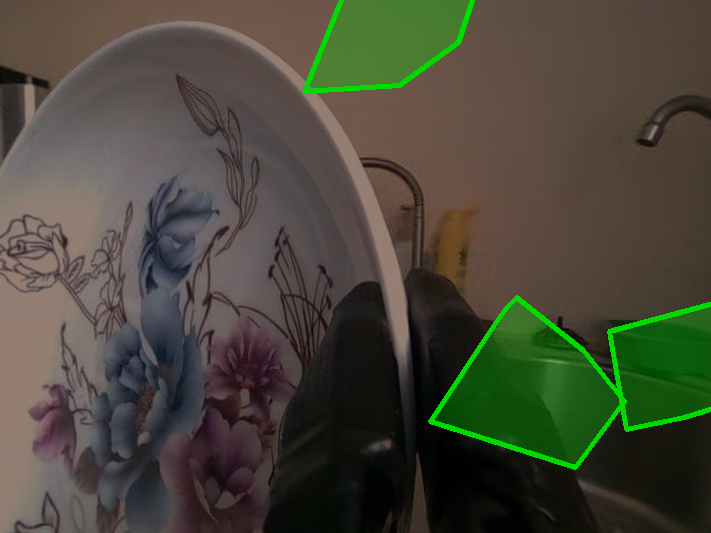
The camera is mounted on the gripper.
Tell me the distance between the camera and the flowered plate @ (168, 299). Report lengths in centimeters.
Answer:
15cm
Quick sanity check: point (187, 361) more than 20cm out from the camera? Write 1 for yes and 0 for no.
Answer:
0
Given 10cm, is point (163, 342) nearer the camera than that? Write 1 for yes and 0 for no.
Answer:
0
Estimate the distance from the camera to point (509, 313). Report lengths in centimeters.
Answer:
73cm
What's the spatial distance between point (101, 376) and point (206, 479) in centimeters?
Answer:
6cm
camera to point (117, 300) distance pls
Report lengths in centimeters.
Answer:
16cm
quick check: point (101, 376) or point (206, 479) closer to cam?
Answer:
point (206, 479)
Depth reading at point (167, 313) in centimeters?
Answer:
15cm
